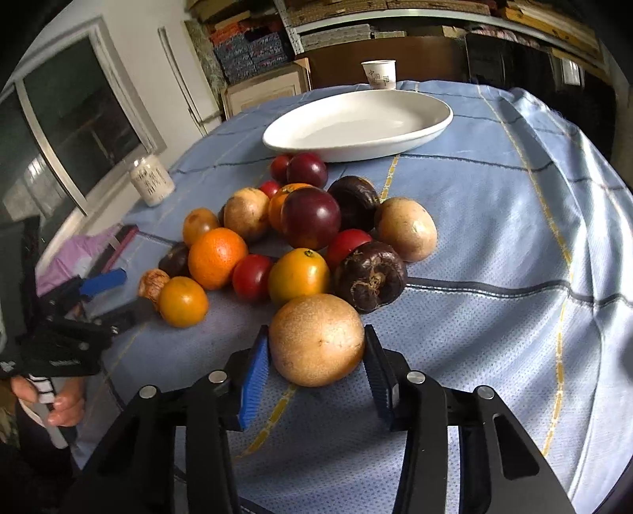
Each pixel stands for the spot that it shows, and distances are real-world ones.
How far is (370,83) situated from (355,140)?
277 mm

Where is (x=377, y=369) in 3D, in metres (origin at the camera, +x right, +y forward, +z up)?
(0.022, 0.085, -0.038)

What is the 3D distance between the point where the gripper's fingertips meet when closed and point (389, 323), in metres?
0.040

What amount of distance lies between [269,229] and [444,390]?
0.558 ft

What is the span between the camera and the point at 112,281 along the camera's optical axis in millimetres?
195

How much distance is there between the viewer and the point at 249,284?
0.149m

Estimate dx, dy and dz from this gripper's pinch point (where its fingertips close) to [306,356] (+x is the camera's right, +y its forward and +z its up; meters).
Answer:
(-0.006, -0.032, 0.000)

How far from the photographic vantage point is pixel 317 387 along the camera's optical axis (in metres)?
0.116

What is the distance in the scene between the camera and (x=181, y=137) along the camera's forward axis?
1186 mm

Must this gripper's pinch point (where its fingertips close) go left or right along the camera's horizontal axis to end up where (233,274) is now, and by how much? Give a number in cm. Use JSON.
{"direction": "left", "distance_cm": 6.0}

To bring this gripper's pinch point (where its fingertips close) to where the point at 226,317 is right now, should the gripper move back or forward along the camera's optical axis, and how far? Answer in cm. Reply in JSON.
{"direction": "forward", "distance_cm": 3.3}

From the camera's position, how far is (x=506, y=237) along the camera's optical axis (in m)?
0.141

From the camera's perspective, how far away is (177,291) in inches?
5.82

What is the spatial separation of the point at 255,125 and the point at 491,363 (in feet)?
1.927

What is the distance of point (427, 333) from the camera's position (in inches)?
4.76

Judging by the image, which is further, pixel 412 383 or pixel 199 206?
pixel 199 206

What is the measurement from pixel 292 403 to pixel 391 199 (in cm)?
13.2

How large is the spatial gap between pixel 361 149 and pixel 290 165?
0.067m

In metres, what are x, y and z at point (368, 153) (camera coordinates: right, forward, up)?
(0.047, 0.209, 0.110)

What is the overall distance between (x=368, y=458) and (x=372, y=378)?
39 mm

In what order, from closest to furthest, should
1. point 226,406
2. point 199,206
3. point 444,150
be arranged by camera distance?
point 226,406 < point 444,150 < point 199,206

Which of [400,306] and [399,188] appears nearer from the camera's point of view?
[400,306]

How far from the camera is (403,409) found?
6.4 centimetres

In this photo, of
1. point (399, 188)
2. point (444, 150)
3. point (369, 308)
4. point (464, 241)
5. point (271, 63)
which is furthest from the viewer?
point (271, 63)

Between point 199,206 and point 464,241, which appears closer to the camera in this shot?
point 464,241

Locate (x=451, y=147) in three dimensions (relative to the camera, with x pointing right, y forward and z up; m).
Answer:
(0.156, 0.229, 0.143)

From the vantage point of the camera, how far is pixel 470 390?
0.087 m
